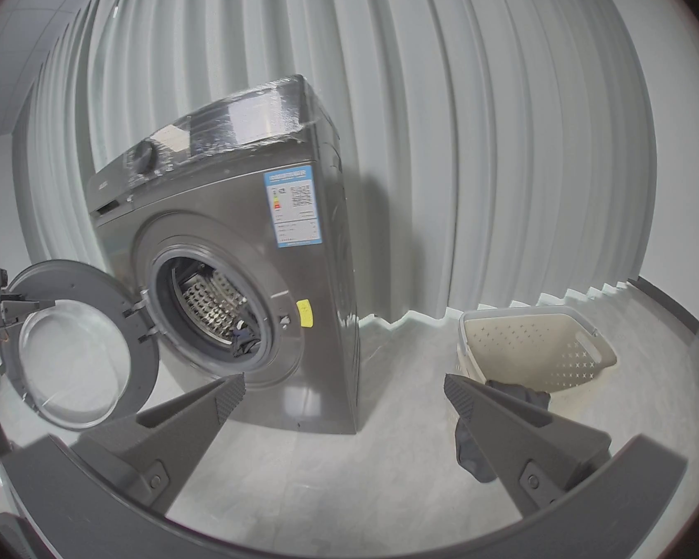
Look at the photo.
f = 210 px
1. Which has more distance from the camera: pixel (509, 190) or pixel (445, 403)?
Pixel (509, 190)
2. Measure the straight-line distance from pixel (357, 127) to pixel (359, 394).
About 100.4cm
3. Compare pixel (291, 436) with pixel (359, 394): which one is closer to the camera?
Pixel (291, 436)
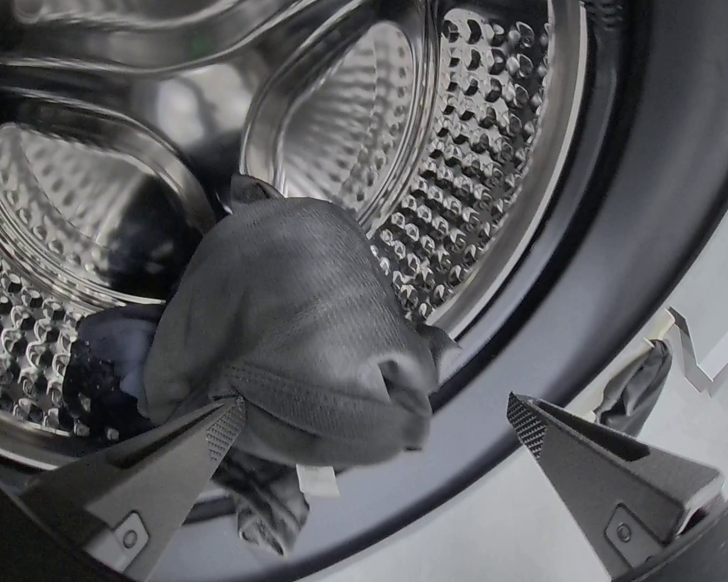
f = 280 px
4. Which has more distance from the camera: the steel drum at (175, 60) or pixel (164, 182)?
Pixel (164, 182)
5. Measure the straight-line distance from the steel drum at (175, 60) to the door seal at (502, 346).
About 30.8cm
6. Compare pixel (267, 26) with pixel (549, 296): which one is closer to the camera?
Pixel (549, 296)
